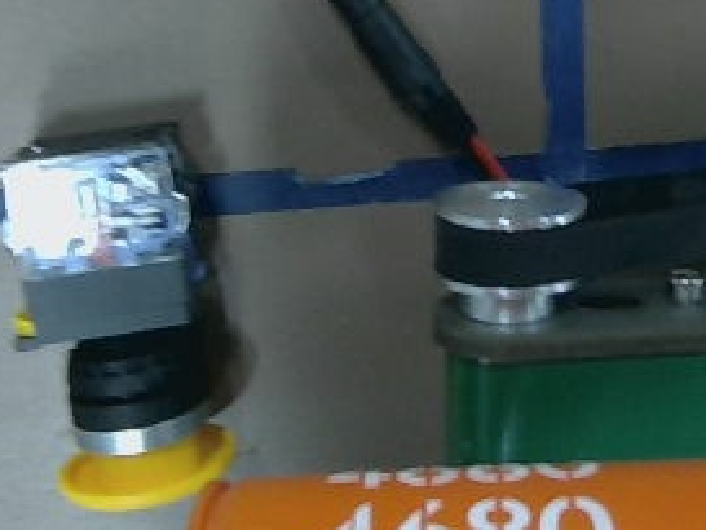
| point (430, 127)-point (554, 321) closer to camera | point (554, 321) |
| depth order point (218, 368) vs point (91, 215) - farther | point (218, 368) |
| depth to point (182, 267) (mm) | 251 |
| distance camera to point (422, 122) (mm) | 273 |
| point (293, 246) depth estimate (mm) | 281 |
